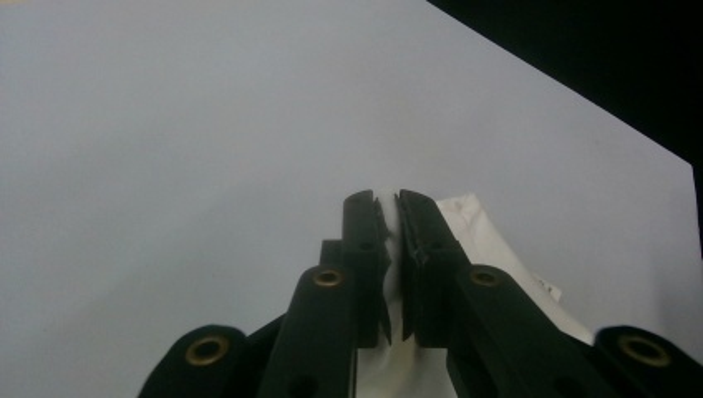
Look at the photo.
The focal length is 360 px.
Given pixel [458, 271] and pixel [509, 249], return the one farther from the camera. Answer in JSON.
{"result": "pixel [509, 249]"}
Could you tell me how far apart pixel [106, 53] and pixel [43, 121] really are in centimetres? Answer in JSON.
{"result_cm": 6.6}
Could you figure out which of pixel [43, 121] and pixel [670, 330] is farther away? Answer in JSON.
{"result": "pixel [670, 330]"}
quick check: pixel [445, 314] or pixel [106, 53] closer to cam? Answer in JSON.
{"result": "pixel [445, 314]"}
